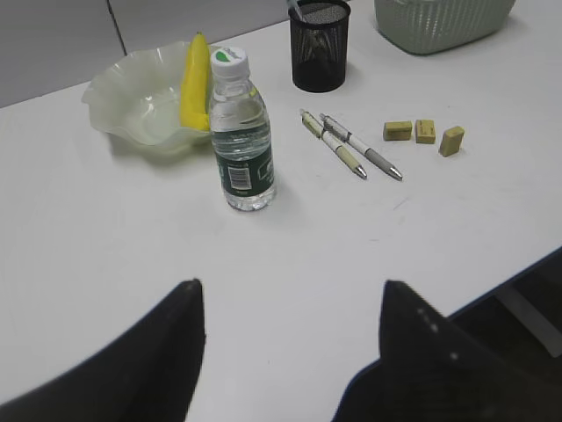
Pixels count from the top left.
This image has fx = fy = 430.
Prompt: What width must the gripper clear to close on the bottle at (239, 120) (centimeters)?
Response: 5.4 cm.

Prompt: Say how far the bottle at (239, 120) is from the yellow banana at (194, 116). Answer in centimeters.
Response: 15.3 cm.

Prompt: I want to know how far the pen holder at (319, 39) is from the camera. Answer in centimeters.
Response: 55.8 cm.

